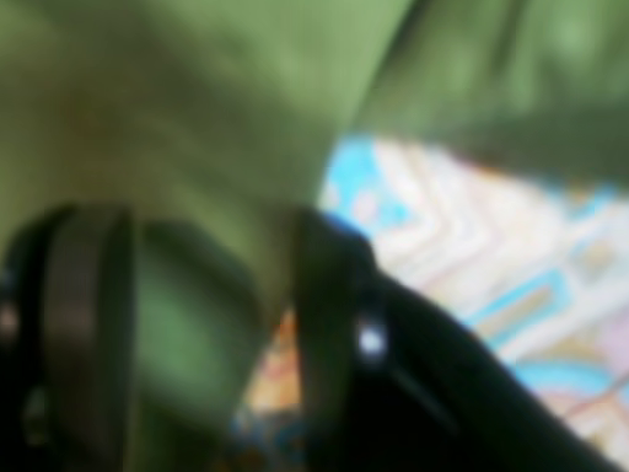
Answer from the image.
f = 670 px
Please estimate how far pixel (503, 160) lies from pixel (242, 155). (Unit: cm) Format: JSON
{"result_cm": 4.7}
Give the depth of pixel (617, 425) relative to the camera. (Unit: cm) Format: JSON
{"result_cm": 13.5}
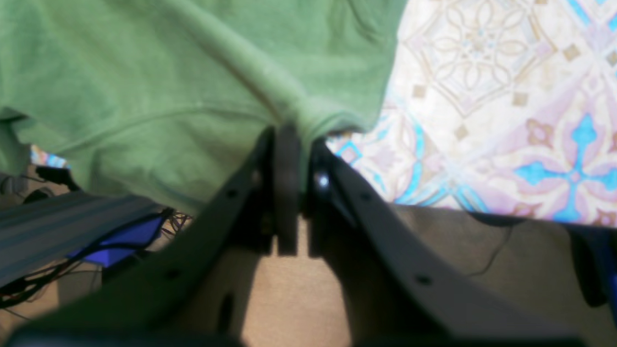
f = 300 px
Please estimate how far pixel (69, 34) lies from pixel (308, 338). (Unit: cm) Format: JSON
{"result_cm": 84.5}
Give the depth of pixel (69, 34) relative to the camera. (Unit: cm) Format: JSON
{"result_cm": 16.7}
